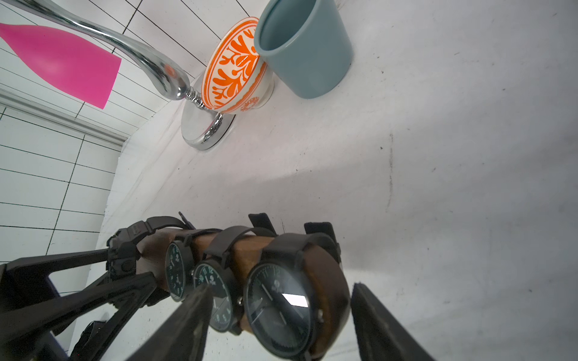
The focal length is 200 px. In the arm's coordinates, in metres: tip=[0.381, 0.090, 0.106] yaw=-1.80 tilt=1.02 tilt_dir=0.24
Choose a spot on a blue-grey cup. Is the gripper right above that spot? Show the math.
Blue-grey cup: at (306, 53)
Spot straight below the gripper: (281, 295)
Offset right in the image ≈ 0.008 m
Offset up in the image ≈ 0.171 m
Image right, in the arm's axes = (cos(yaw), sin(yaw)) = (cos(-1.80), sin(-1.80)) = (-0.227, -0.974)
Image up, in the arm's axes = (-sin(yaw), cos(yaw)) = (0.974, -0.227)
Move = offset right × image right + offset up × image up = 0.008 × (-0.227, -0.974) + 0.171 × (0.974, -0.227) = (0.165, -0.047) m
Goal = tip + move = (0.381, 0.090) + (0.165, -0.047) = (0.546, 0.043) m
Distance to move = √(0.165² + (-0.047)²) = 0.172 m
Lined up (within 0.02 m)? 0.172 ≥ 0.02, so no
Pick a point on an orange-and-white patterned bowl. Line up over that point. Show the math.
Orange-and-white patterned bowl: at (234, 69)
Spot straight below the gripper: (281, 295)
Offset right in the image ≈ -0.120 m
Offset up in the image ≈ 0.265 m
Image right, in the arm's axes = (cos(yaw), sin(yaw)) = (cos(-1.80), sin(-1.80)) = (-0.227, -0.974)
Image up, in the arm's axes = (-sin(yaw), cos(yaw)) = (0.974, -0.227)
Move = offset right × image right + offset up × image up = -0.120 × (-0.227, -0.974) + 0.265 × (0.974, -0.227) = (0.285, 0.057) m
Goal = tip + move = (0.381, 0.090) + (0.285, 0.057) = (0.666, 0.147) m
Distance to move = √(0.285² + 0.057²) = 0.291 m
Lined up already (within 0.02 m)? 0.291 ≥ 0.02, so no
